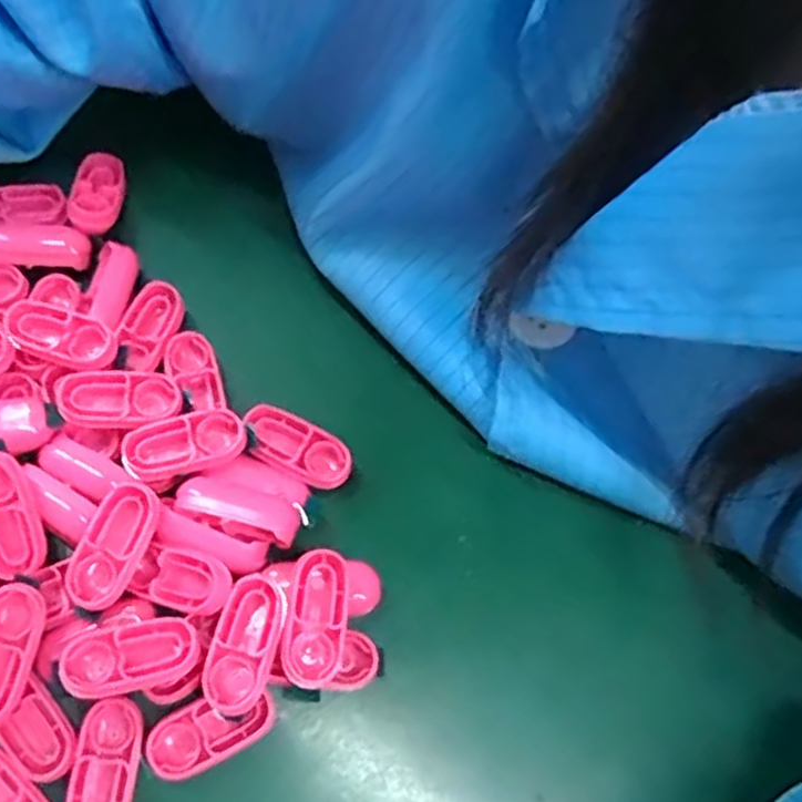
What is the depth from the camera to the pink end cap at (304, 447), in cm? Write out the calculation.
Opposite edges: (243, 418), (350, 476)
Physical size across the view ≈ 3.6 cm
Size in pixels = √((350 - 243)² + (476 - 418)²) = 122 px
Focal length ≈ 810 px
Depth = focal length · physical size / size in pixels = 810 · 3.6 / 122 = 23.9 cm
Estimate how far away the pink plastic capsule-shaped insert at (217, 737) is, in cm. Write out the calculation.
Opposite edges: (146, 763), (272, 697)
Physical size across the view ≈ 3.7 cm
Size in pixels = √((272 - 146)² + (763 - 697)²) = 142 px
Depth = focal length · physical size / size in pixels = 810 · 3.7 / 142 = 21.1 cm
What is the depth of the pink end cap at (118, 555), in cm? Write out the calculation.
Opposite edges: (145, 486), (80, 608)
Physical size across the view ≈ 3.7 cm
Size in pixels = √((145 - 80)² + (608 - 486)²) = 138 px
Depth = focal length · physical size / size in pixels = 810 · 3.7 / 138 = 21.7 cm
